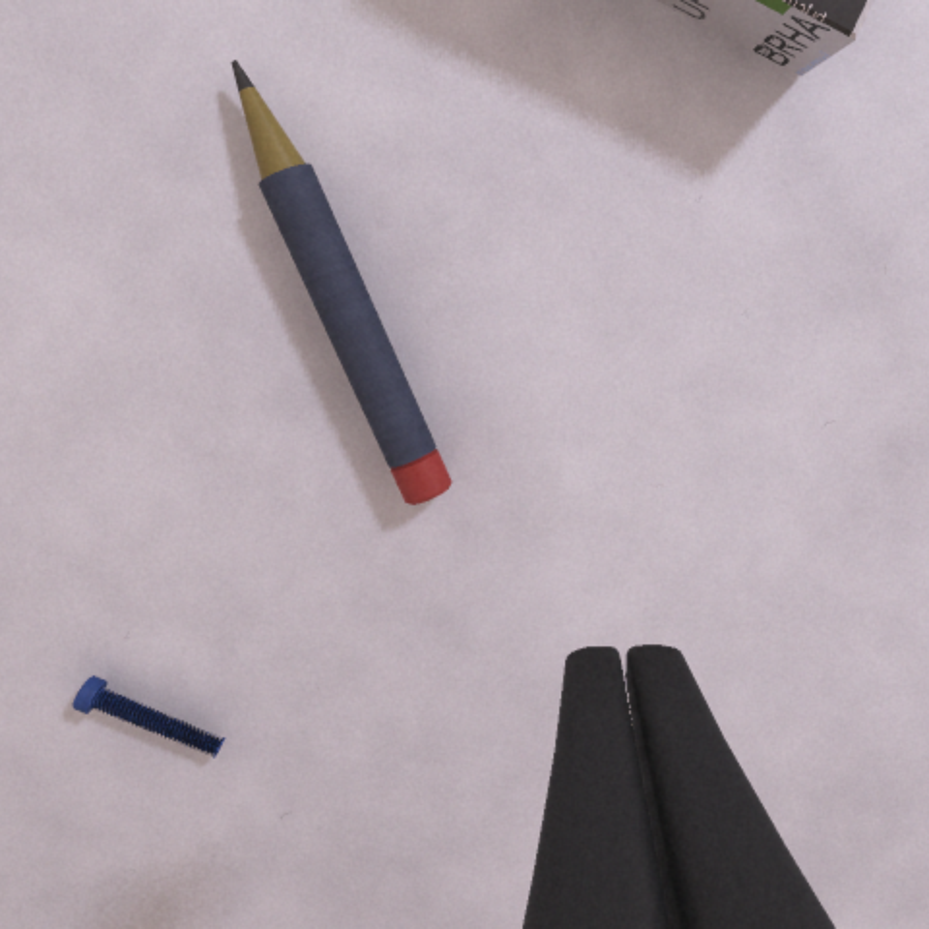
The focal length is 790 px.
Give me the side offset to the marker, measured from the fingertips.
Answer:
5.4 cm left.
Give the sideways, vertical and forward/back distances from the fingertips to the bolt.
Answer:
11.6 cm left, 8.9 cm down, 8.8 cm forward.
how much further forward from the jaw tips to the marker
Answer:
About 10.8 cm.
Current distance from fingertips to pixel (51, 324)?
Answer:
About 17.3 cm.
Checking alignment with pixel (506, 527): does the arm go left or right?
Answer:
Left.
